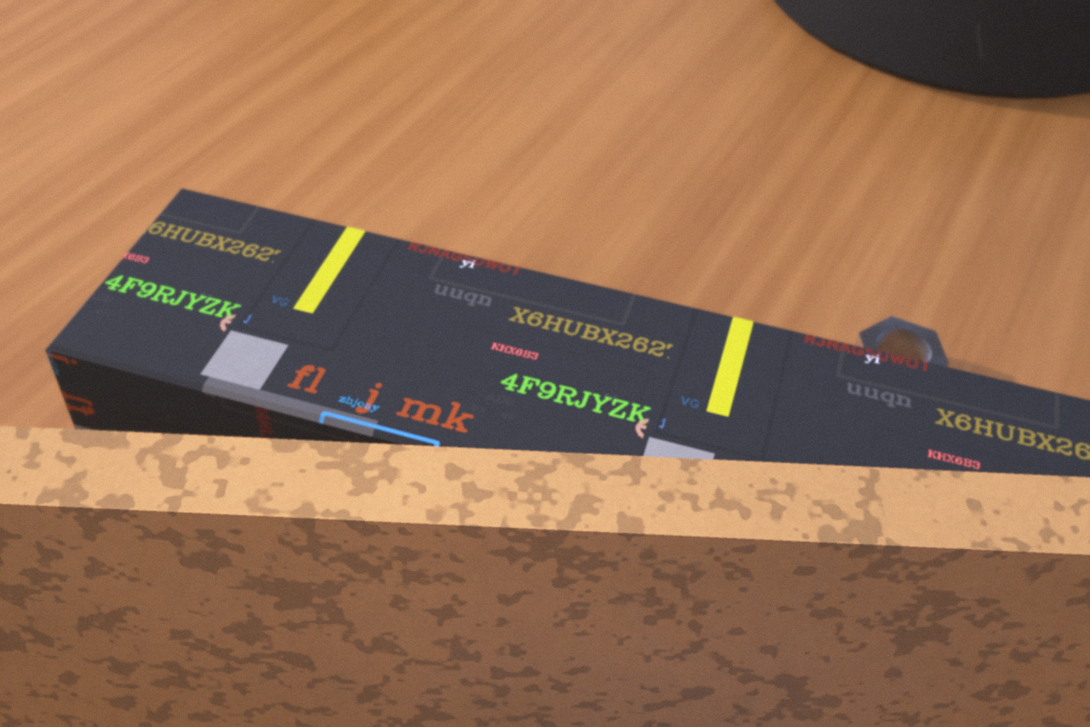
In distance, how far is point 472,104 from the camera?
30.6cm

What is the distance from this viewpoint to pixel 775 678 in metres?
0.144

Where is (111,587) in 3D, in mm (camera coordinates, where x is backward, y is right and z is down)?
(-134, -48, 25)

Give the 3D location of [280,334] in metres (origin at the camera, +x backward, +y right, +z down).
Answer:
(-0.194, -0.043, -0.005)

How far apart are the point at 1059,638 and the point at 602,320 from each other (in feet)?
0.291

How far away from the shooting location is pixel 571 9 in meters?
0.340

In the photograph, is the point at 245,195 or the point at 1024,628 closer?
the point at 1024,628

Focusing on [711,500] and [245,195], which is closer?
[711,500]

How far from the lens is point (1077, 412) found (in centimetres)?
18.9

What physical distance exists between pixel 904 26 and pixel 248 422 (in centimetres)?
20.7

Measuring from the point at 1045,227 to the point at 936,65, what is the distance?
0.187 feet

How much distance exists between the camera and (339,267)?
205mm

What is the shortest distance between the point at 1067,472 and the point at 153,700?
13.4cm

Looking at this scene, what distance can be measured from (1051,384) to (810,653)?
132 millimetres

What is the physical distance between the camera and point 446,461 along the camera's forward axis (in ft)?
0.423

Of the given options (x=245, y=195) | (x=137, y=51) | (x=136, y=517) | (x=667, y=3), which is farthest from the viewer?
(x=667, y=3)

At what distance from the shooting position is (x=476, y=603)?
0.134m

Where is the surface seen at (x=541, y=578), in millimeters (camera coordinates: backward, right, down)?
(-130, 0, 23)

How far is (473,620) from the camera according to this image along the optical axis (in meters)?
0.136

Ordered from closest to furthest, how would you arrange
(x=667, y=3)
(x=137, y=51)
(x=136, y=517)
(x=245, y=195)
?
(x=136, y=517), (x=245, y=195), (x=137, y=51), (x=667, y=3)

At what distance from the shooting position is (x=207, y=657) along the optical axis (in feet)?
0.473

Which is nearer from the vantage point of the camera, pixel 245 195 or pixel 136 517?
pixel 136 517

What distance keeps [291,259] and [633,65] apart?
5.78 inches
